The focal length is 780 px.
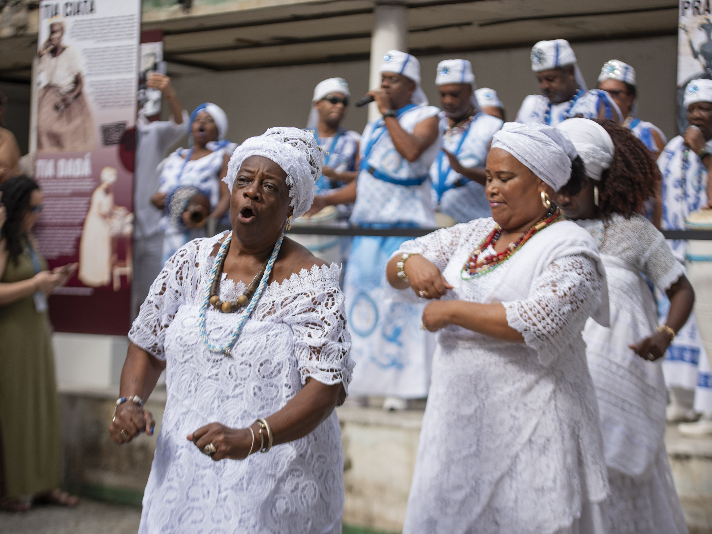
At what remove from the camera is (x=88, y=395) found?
5.91 m

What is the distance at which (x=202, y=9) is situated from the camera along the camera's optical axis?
815 cm

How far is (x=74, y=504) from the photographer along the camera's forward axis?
5.59 m

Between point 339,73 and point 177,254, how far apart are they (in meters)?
9.17

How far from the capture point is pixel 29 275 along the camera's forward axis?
522 centimetres

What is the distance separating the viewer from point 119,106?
19.9 feet

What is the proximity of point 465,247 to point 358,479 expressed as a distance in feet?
7.67

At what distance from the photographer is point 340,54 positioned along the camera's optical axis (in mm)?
10996

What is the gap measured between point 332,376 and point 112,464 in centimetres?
402

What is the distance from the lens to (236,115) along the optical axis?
1251 cm

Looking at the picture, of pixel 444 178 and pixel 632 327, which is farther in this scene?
pixel 444 178

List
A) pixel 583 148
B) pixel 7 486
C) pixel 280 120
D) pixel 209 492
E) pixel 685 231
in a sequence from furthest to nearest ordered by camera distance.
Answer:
pixel 280 120
pixel 7 486
pixel 685 231
pixel 583 148
pixel 209 492

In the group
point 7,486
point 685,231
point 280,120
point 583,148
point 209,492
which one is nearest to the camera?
point 209,492

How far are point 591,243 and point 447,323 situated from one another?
0.56 metres

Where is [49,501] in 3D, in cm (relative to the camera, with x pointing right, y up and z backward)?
(-220, -168, -560)

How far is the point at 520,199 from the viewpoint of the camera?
2.67 meters

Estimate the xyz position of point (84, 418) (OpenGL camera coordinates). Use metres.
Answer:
(-2.06, -1.15, -5.92)

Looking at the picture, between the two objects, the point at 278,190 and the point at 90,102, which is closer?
the point at 278,190

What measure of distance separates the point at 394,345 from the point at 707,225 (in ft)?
6.39

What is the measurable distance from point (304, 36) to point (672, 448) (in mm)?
7482

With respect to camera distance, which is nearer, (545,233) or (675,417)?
(545,233)

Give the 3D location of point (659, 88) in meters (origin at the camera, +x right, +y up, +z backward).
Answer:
(3.61, 2.12, -9.21)

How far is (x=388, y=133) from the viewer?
515cm
